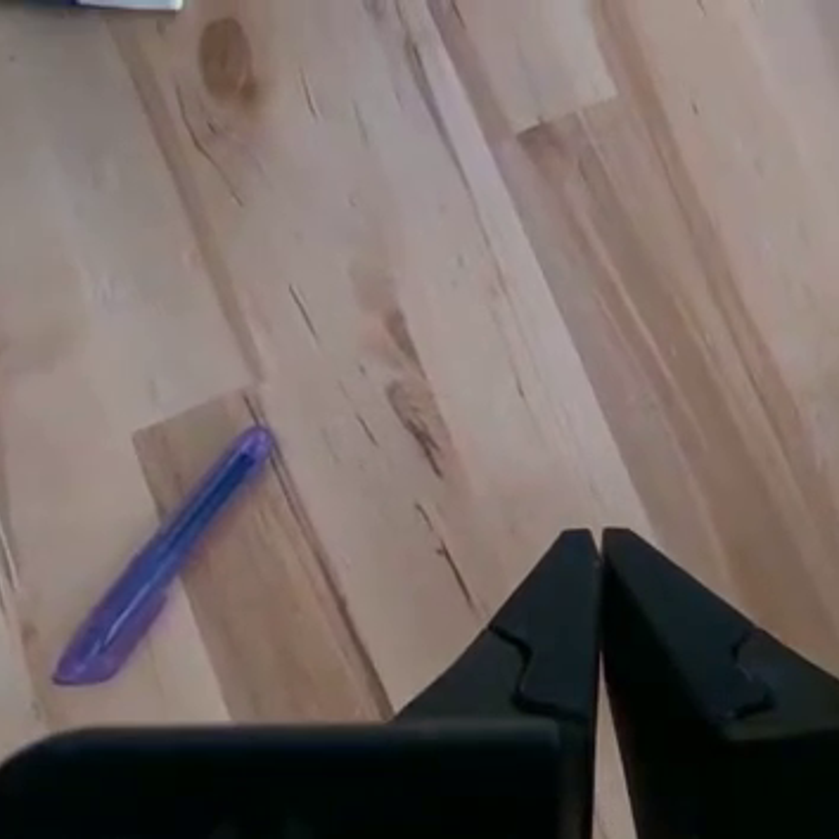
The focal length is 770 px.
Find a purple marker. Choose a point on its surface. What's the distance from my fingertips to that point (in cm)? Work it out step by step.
Where the fingertips would meet: at (603, 560), depth ~ 10.9 cm
Purple marker: at (107, 636), depth ~ 21.2 cm
Ahead = object depth - fingertip depth = 21.2 - 10.9 = 10.3 cm
Right of the fingertips ~ -12.7 cm
Down from the fingertips ~ 3.9 cm
Straight-line distance = sqrt(ahead**2 + right**2 + down**2) = sqrt(10.3**2 + (-12.7)**2 + 3.9**2) = 16.8 cm
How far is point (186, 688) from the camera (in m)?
0.215
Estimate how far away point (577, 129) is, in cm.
23.6
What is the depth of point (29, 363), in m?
0.228
